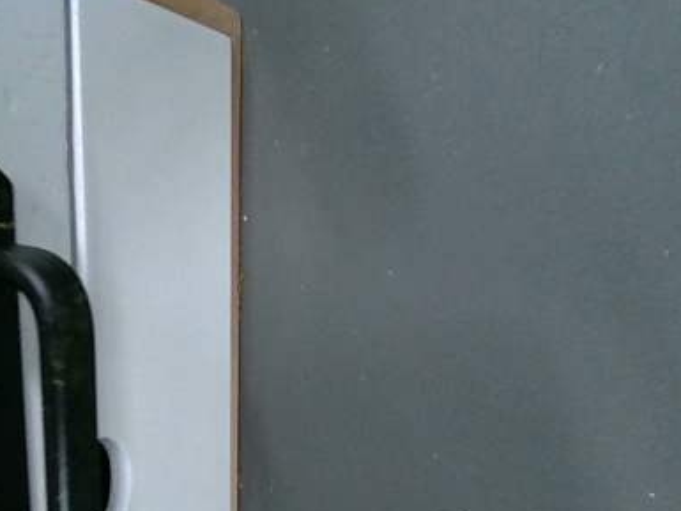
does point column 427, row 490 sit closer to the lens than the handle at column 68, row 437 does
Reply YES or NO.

NO.

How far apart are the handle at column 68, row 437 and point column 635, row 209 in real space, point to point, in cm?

Close to 21.4 cm.

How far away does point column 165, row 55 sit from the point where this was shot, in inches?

9.5 in.

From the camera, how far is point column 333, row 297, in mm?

Estimated at 302 mm.

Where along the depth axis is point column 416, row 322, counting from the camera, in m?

It's about 0.292 m away.

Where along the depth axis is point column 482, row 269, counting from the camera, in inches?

Looks like 11.1 in.

